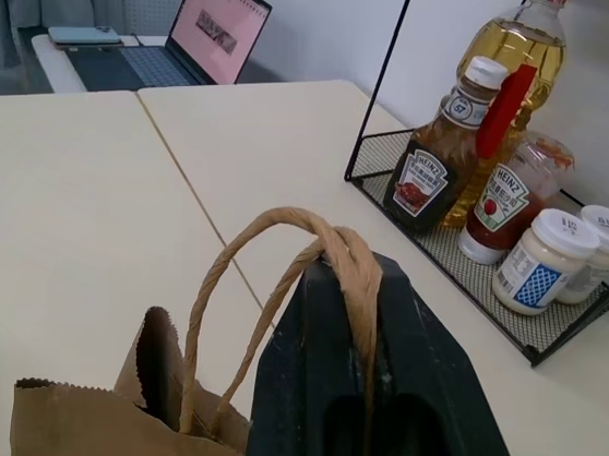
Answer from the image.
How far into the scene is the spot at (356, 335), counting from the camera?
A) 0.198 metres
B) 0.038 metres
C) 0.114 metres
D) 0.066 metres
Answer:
D
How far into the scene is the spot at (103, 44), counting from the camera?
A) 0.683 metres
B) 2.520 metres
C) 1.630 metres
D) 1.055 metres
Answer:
D
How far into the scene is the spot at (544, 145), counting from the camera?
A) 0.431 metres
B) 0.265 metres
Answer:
A
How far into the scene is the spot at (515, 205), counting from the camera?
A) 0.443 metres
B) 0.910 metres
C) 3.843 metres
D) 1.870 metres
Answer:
A
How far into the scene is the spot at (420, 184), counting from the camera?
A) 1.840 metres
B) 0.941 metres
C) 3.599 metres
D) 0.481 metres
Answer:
D
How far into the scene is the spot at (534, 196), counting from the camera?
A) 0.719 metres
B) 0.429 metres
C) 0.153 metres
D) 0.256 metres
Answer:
B
